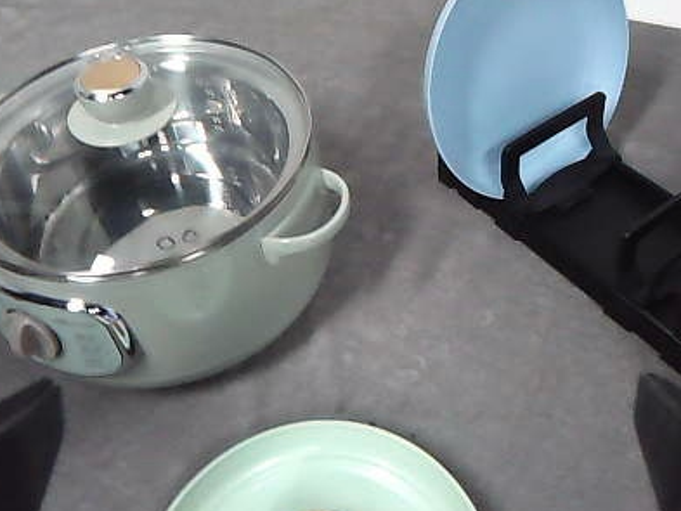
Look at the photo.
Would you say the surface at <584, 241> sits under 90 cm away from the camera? yes
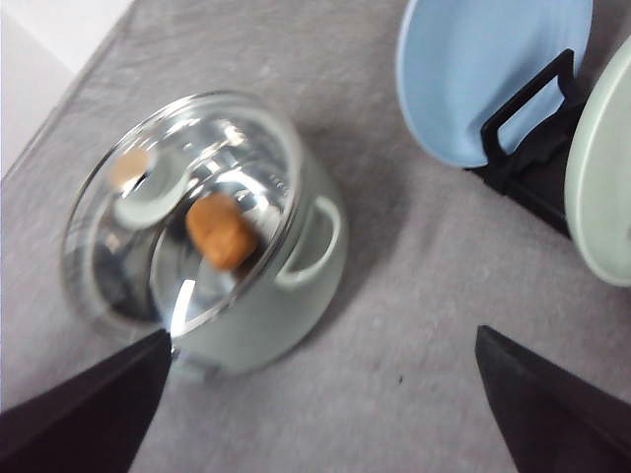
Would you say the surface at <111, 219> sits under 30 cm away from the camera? no
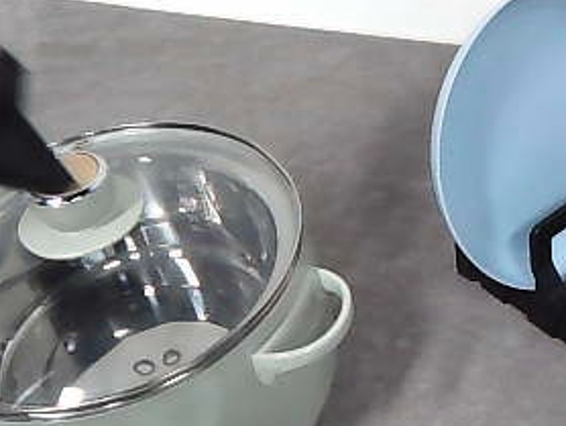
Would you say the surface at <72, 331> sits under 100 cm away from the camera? yes
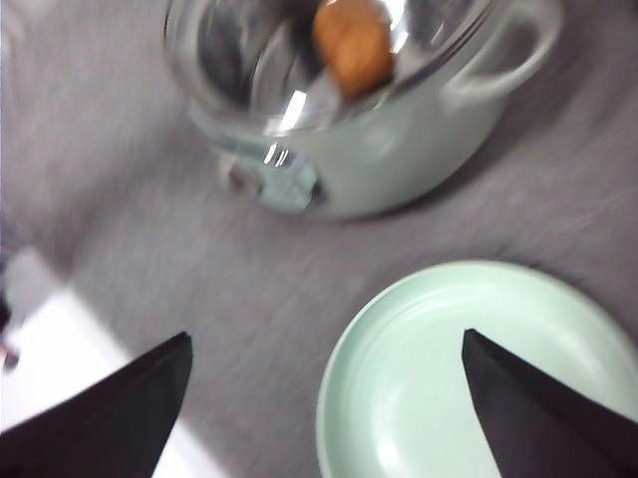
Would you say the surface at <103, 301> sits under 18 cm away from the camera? no
